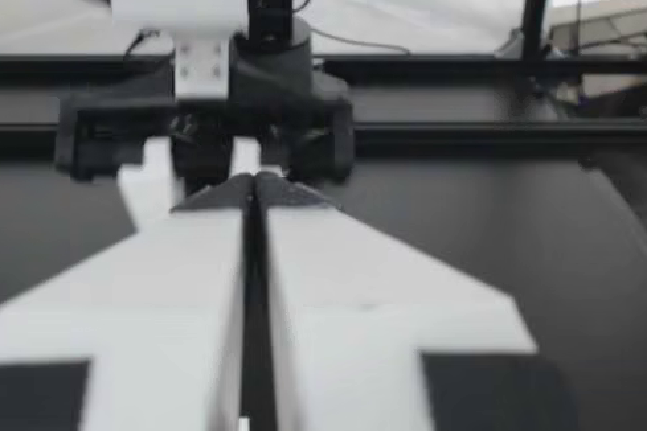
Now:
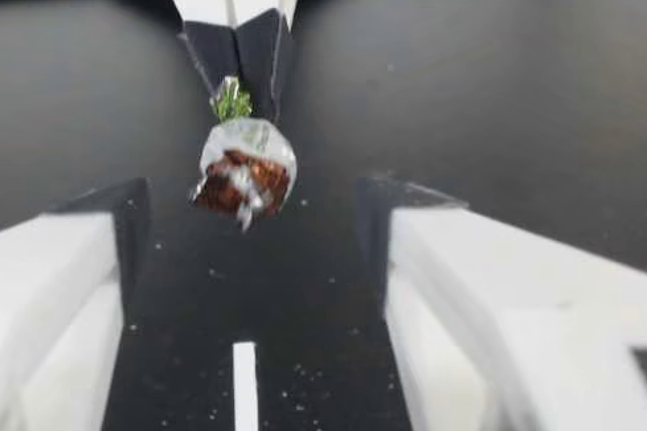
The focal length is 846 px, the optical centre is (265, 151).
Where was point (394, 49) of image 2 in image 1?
[374, 220]
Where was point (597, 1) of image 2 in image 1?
[533, 196]
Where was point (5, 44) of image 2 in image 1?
[67, 194]
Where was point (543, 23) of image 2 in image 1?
[490, 209]
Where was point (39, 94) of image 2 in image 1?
[93, 233]
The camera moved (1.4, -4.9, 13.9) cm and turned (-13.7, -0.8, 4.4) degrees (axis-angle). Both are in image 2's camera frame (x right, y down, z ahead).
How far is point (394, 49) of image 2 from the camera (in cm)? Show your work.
In image 1: (374, 220)
Lens distortion: small
With the camera's turn undone = (374, 220) rotated by (13.7, 0.8, -4.4) degrees = (384, 7)
Parallax in y = 7 - 49 = -42 px
Pixels from centre = 7 - 151 = -144 px
Depth = (focal length * move down - pixels from centre * move ahead) / parallax = (846 * (-4.9) - (-144) * 13.9) / (-42) = (-4145.4 - (-2001.6)) / (-42) = -2143.8 / (-42) = 51.0 cm
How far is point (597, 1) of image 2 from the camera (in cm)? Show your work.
In image 1: (533, 196)
Lens distortion: small
With the camera's turn undone = (533, 196) rotated by (13.7, 0.8, -4.4) degrees = (546, -30)
Parallax in x = 546 - 597 = -51 px
Pixels from centre = 546 - 265 = 281 px
Depth = (focal length * move right - pixels from centre * move ahead) / parallax = (846 * 1.4 - 281 * 13.9) / (-51) = (1184.4 - 3905.9) / (-51) = -2721.5 / (-51) = 53.4 cm
